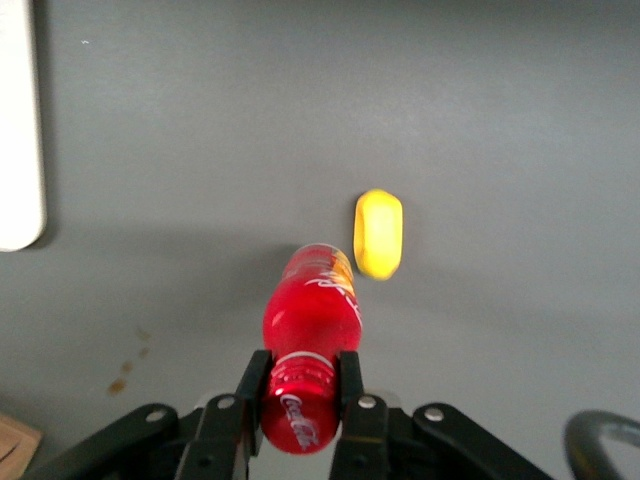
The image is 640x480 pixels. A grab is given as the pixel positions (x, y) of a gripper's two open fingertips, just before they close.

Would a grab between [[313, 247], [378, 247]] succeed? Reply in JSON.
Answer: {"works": false, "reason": "finger_hits_object"}

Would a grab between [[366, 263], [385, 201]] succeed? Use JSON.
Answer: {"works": false, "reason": "too_narrow"}

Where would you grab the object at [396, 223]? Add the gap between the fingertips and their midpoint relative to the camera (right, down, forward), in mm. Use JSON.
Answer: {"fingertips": [[343, 233], [408, 233]], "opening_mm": 62, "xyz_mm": [48, -7, 367]}

